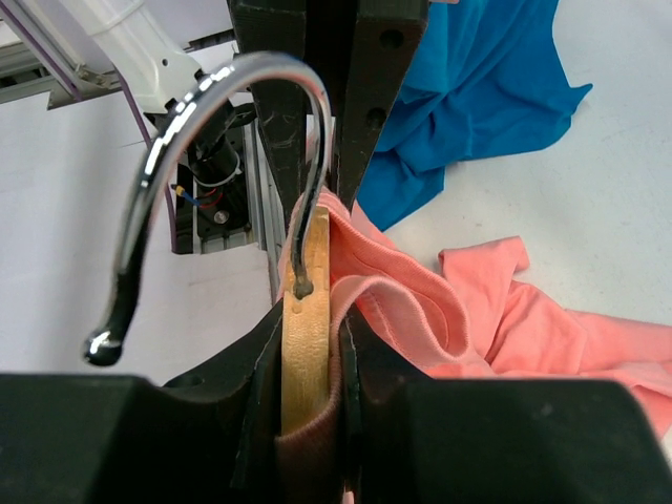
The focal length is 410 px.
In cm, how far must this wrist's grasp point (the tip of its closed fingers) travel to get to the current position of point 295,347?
4.4

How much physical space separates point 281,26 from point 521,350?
354mm

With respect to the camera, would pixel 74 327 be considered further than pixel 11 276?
No

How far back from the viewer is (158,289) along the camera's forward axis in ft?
1.650

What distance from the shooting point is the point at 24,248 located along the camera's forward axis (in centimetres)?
57.8

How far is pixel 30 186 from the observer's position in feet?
2.086

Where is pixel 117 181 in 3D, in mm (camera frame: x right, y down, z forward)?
(-325, -114, 605)

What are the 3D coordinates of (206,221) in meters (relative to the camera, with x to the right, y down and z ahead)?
(-0.167, -0.048, 0.528)

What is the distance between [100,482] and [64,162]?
2.483 ft

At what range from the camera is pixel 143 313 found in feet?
1.608

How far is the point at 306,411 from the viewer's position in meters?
0.096

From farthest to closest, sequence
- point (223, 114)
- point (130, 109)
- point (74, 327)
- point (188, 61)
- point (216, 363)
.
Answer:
point (130, 109) → point (74, 327) → point (223, 114) → point (188, 61) → point (216, 363)

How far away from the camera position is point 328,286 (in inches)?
4.73

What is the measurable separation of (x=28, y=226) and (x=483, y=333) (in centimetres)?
63.7

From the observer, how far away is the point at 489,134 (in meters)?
0.513

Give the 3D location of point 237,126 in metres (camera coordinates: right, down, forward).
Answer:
(-0.142, -0.190, 0.592)

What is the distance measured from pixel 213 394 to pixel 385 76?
0.122 m

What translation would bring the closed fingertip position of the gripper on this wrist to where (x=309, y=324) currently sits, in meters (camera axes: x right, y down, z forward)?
(-0.001, 0.001, -0.038)

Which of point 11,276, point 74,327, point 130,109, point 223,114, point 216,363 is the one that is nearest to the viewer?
point 216,363

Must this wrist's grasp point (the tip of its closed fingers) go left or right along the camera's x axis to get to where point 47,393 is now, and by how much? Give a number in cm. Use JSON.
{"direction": "left", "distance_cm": 1.7}

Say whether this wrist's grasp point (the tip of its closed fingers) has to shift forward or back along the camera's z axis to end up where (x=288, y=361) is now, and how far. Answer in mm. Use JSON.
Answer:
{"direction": "back", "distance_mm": 45}

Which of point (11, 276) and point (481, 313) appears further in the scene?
point (11, 276)

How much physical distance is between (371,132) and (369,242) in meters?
0.044

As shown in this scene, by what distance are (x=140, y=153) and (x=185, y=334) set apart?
1.051ft

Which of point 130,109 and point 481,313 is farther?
point 130,109

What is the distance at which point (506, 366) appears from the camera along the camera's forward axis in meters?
0.379

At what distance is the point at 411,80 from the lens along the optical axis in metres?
0.329
